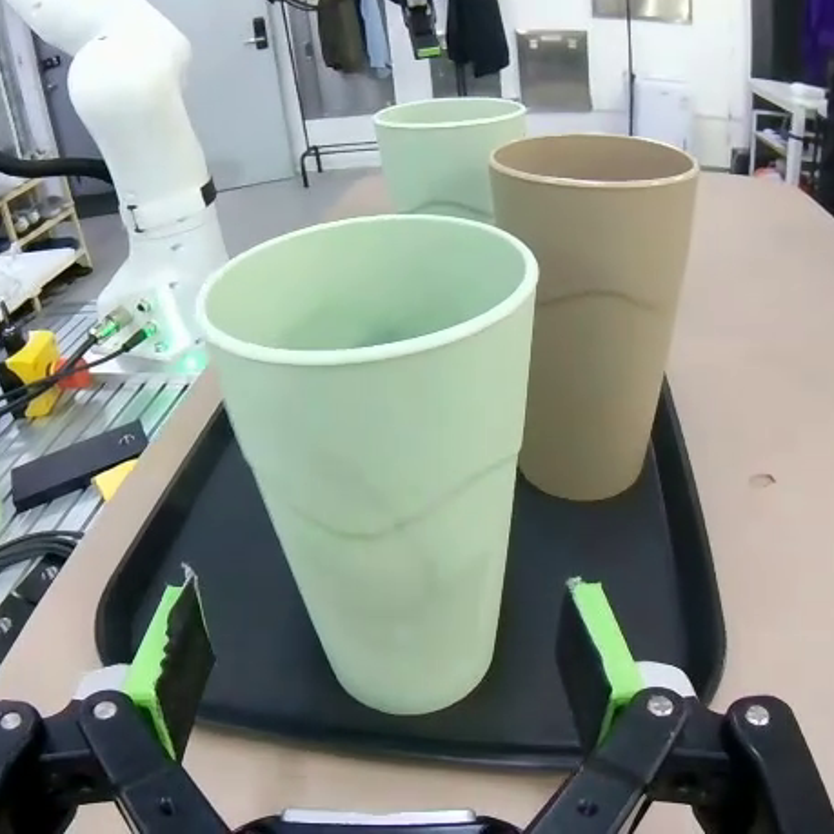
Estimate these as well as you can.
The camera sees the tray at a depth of 0.278 metres.
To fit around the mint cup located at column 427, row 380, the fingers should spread 0.072 metres.
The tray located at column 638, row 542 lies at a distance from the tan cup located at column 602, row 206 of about 0.151 metres.
